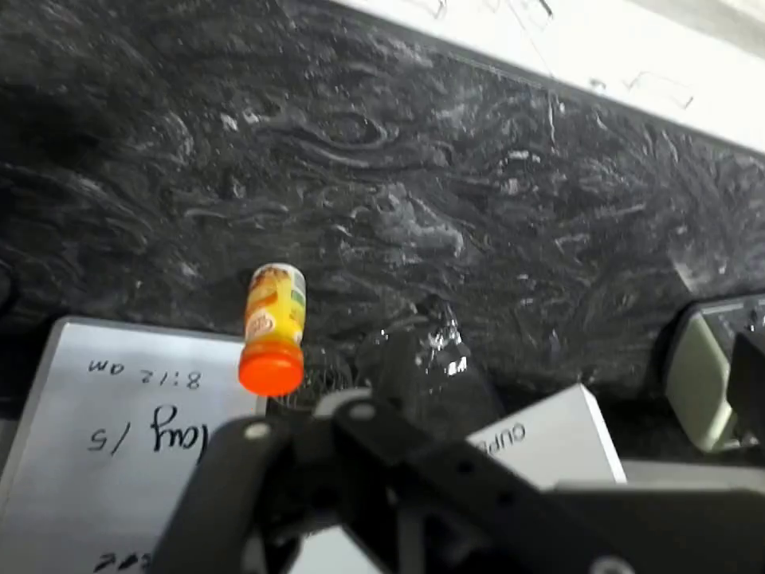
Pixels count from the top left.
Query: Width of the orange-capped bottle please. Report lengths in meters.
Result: Around 0.071 m across.
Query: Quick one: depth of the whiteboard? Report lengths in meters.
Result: It's roughly 0.746 m from the lens.
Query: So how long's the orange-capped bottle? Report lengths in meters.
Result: 0.176 m.
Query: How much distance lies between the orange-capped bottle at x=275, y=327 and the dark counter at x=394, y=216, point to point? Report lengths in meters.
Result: About 0.202 m.
